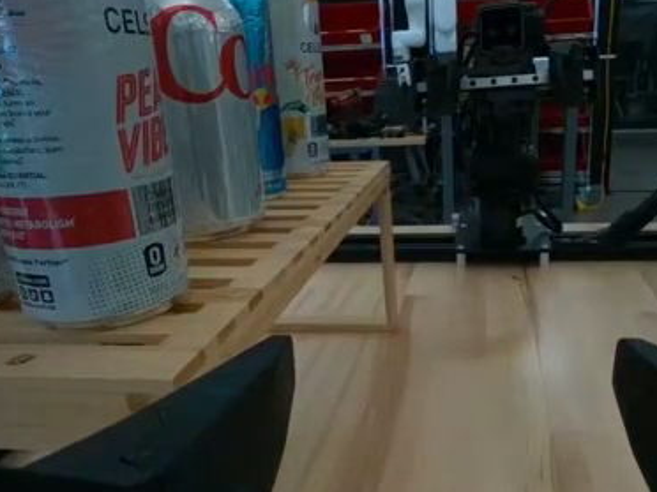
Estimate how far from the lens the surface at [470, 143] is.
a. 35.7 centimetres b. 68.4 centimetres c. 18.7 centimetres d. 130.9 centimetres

b

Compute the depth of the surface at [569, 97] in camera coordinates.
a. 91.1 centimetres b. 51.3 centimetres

b

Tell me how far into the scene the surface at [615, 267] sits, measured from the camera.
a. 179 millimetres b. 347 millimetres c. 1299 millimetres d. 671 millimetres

d

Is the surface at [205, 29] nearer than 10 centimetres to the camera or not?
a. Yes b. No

b

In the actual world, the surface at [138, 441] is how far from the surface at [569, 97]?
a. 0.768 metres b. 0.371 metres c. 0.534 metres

c

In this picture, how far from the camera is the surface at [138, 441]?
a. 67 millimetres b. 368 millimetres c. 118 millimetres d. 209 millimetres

a

